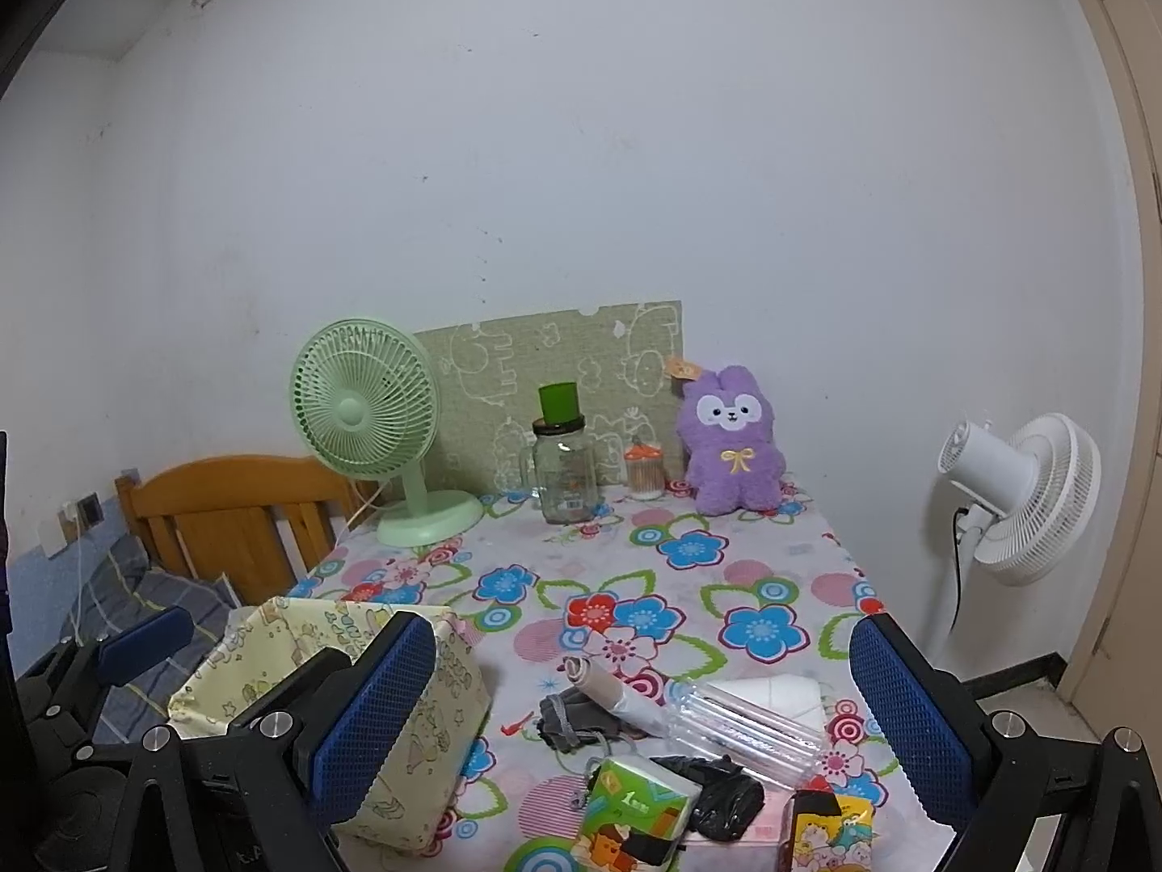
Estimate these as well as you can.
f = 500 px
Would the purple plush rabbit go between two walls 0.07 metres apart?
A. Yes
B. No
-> B.
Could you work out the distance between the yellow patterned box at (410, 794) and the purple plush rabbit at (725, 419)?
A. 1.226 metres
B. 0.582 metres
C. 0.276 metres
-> B.
